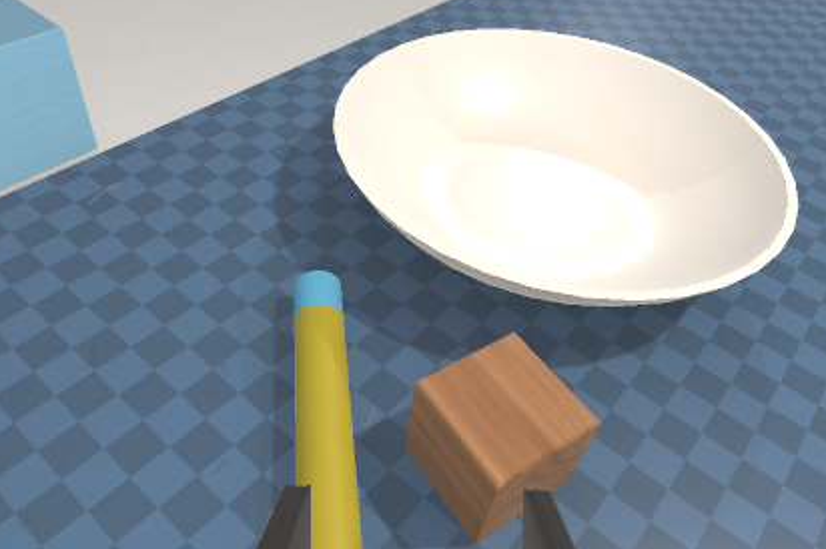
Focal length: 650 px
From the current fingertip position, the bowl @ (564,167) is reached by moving 2.3 inches right, 2.6 inches up and 6.2 inches forward.
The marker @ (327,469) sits 1.6 inches from the gripper's fingertips.
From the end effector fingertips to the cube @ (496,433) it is 1.4 inches.
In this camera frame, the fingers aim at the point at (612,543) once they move down.
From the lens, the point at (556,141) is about 10.7 inches away.
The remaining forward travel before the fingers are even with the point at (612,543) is 1.7 inches.
